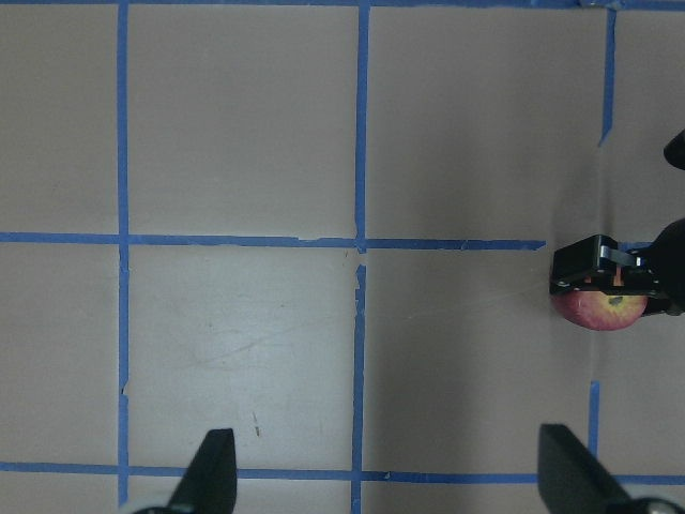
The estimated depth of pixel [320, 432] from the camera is 0.507 m.
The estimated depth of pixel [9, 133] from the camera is 0.498 m.
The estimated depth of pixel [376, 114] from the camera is 0.494 m.
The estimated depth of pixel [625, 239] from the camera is 0.495 m.
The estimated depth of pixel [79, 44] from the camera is 0.494 m.
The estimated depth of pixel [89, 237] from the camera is 0.501 m.
